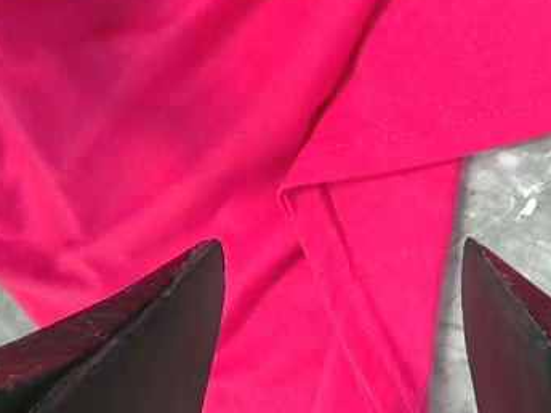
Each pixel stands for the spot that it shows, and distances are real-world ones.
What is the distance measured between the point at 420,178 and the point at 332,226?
0.135 ft

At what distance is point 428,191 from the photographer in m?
0.24

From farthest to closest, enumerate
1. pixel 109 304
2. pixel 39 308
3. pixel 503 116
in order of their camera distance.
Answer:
1. pixel 39 308
2. pixel 503 116
3. pixel 109 304

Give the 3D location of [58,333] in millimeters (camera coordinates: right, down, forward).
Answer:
(-31, 18, 97)

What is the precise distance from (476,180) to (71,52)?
0.21 meters

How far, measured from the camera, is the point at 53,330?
0.10 metres

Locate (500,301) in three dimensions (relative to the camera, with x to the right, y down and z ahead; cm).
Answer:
(3.8, 1.6, 10.3)

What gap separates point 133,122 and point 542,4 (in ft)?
0.62

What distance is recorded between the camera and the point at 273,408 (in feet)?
0.95

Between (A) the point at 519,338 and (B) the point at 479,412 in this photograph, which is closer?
(A) the point at 519,338

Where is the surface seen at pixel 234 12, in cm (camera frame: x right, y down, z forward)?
(-1.7, -8.3, 26.9)

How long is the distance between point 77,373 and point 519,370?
60 millimetres

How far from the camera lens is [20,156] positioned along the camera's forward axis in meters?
0.35

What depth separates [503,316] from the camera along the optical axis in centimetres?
9.9

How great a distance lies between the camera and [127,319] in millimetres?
101

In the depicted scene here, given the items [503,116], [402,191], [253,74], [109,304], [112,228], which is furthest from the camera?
[112,228]

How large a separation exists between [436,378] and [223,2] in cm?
18.1

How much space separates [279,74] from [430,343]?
0.413 feet

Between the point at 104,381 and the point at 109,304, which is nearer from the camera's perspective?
the point at 104,381

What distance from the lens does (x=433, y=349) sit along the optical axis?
25.1 cm

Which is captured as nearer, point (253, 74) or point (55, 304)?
point (253, 74)

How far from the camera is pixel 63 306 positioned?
339mm

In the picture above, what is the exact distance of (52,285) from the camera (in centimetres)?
34.0
